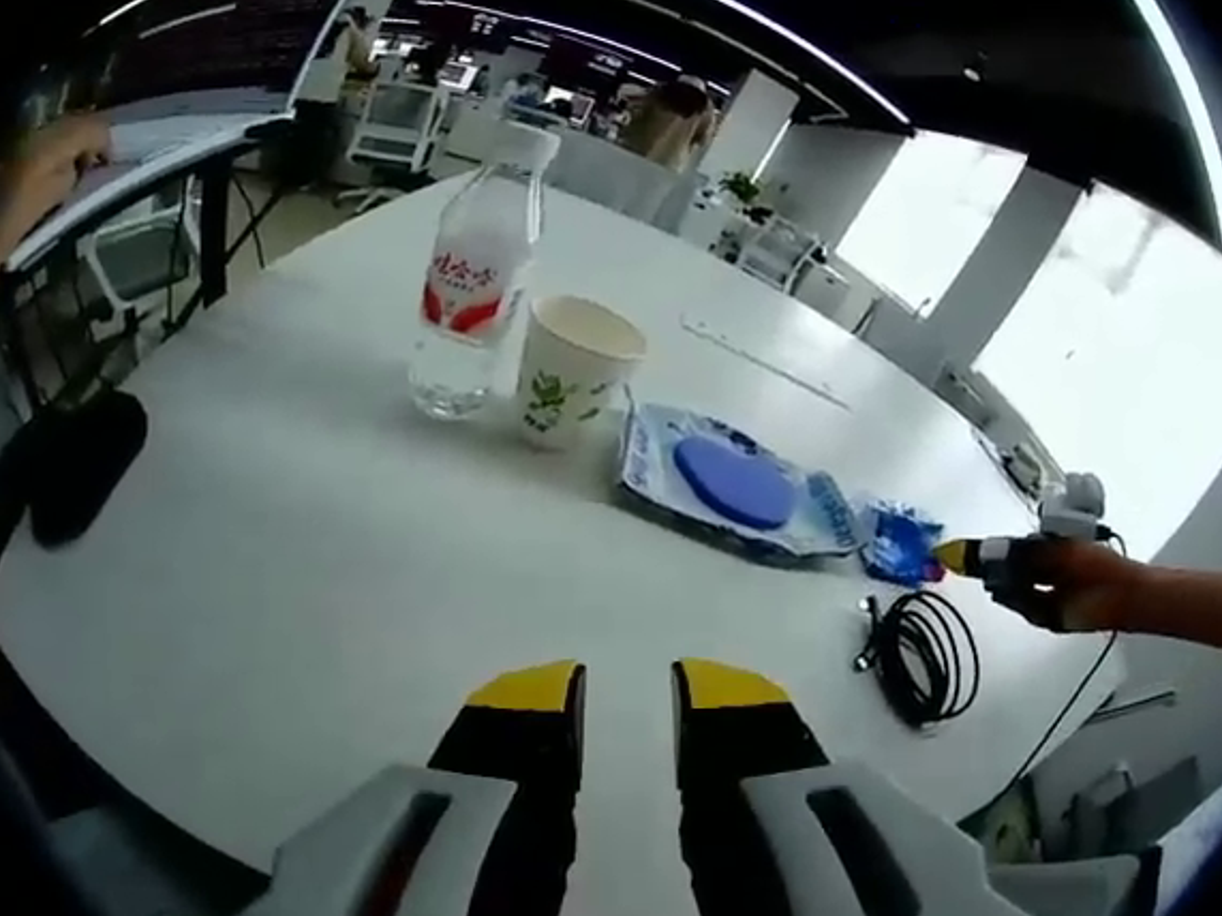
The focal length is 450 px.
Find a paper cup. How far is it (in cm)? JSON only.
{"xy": [581, 352], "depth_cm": 23.1}
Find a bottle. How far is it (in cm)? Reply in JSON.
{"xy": [491, 221], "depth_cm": 18.7}
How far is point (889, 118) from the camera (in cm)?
321.3
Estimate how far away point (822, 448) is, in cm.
47.9
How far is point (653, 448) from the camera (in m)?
0.315
